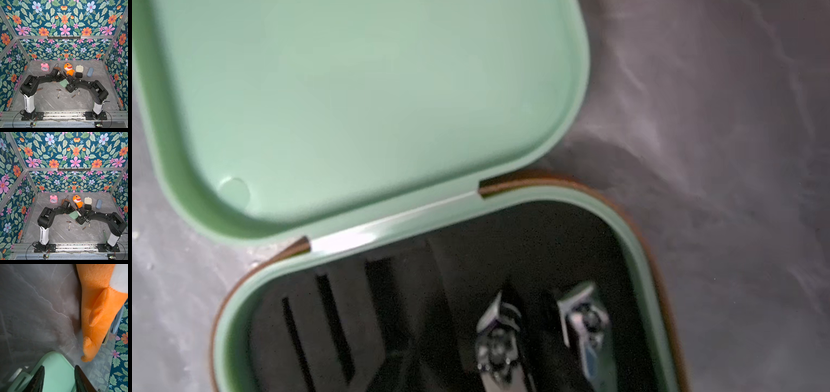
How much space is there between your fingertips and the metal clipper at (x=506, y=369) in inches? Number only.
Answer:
0.5
